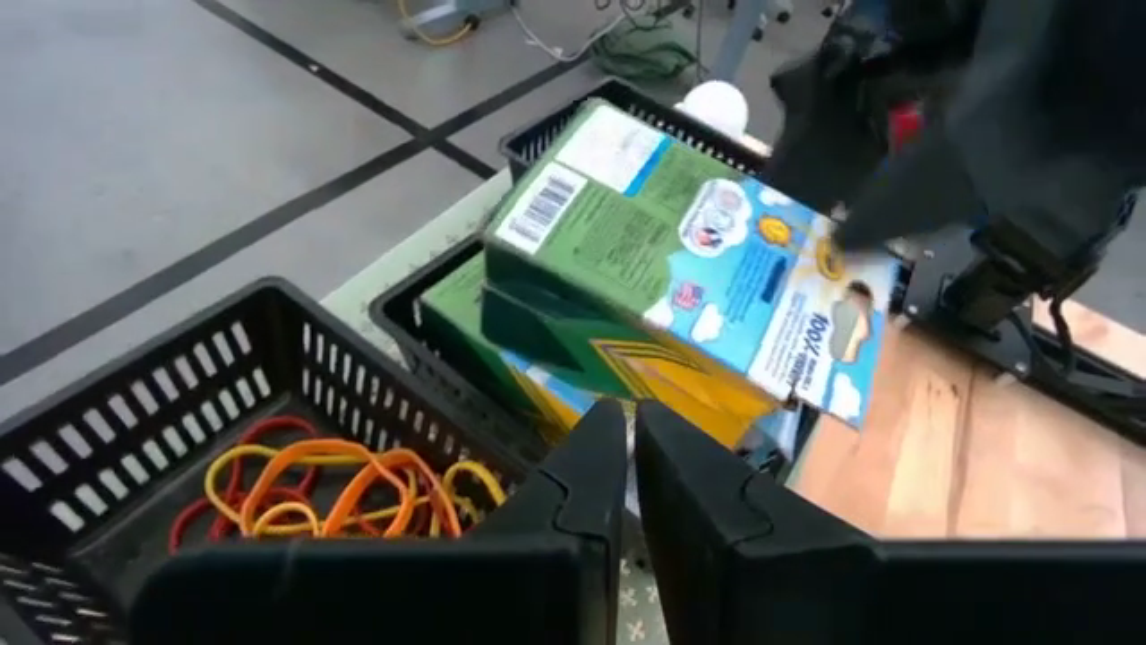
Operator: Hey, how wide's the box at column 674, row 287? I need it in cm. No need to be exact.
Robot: About 8 centimeters.
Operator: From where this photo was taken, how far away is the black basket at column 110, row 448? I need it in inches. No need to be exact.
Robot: About 7 inches.
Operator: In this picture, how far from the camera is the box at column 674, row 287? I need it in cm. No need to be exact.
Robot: About 17 centimeters.
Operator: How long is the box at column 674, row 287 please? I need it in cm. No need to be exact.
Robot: About 12 centimeters.
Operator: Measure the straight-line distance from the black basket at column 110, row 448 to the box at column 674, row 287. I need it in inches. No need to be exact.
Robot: About 7 inches.
